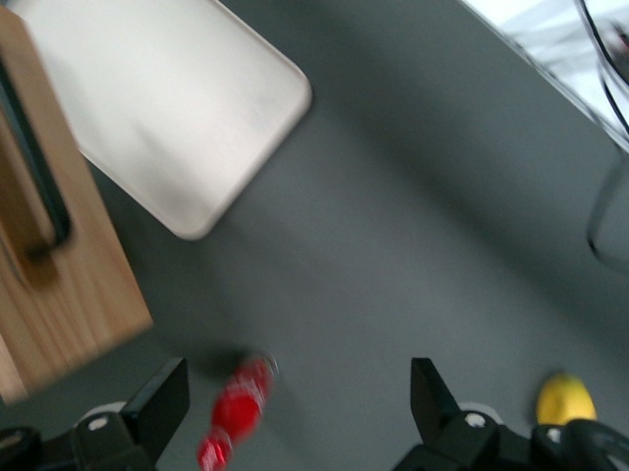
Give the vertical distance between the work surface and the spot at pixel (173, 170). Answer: It's 0.0 cm up.
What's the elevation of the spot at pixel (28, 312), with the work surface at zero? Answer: It's 25.7 cm up.
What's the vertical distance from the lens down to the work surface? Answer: It's 50.5 cm up.
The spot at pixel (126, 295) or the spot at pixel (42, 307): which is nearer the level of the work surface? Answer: The spot at pixel (126, 295) is lower.
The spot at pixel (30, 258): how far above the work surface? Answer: Its height is 24.9 cm.
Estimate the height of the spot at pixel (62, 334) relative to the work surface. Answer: Its height is 24.3 cm.
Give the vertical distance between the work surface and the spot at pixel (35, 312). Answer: It's 25.4 cm up.
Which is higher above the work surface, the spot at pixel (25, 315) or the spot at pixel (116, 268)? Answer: It's the spot at pixel (25, 315).
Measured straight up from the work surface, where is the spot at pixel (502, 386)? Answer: It's 0.0 cm up.
